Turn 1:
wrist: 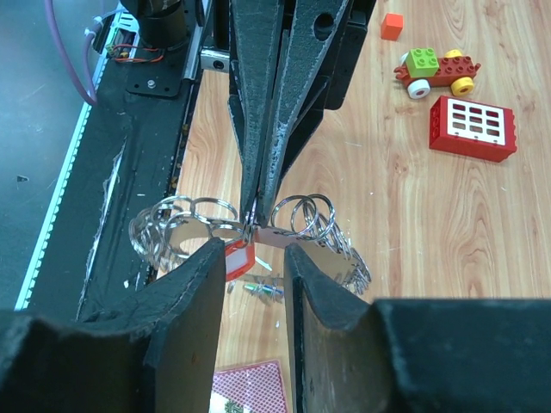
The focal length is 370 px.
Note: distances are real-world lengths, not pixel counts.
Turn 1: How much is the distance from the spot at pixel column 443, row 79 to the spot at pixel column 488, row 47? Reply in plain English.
My estimate is 130 millimeters.
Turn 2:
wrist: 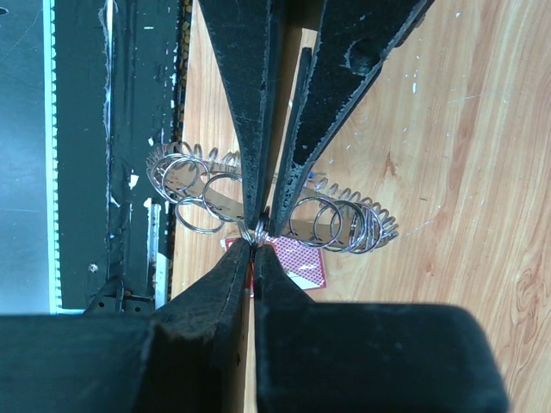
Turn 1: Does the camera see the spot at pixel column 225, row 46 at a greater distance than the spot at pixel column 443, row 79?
No.
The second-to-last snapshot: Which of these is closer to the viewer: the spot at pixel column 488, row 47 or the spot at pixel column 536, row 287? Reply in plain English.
The spot at pixel column 536, row 287, it seems.
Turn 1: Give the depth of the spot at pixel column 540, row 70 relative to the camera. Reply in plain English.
It's roughly 556 millimeters from the lens.
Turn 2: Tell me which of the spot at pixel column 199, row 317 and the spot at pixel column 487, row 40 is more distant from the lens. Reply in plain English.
The spot at pixel column 487, row 40 is the more distant one.
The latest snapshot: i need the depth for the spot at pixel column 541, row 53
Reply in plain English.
Roughly 329 millimeters.
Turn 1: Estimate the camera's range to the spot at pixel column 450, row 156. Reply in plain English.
Around 489 millimeters.
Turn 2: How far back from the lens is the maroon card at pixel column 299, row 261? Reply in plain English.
About 359 millimeters.
